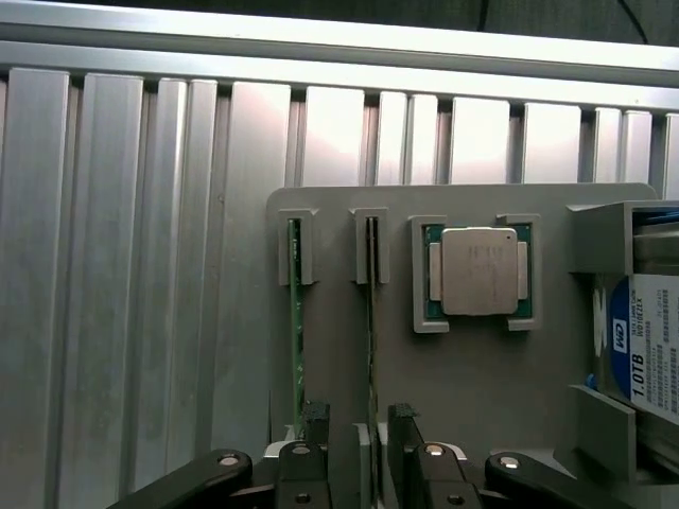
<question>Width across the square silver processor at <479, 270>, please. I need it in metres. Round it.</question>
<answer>approx. 0.04 m</answer>
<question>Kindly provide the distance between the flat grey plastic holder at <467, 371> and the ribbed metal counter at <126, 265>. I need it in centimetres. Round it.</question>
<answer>approx. 19 cm</answer>
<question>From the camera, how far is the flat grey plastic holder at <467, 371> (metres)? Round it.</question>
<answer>approx. 0.22 m</answer>
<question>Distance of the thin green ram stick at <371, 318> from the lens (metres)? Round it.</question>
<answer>approx. 0.21 m</answer>
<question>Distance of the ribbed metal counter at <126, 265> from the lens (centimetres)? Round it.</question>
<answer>approx. 22 cm</answer>
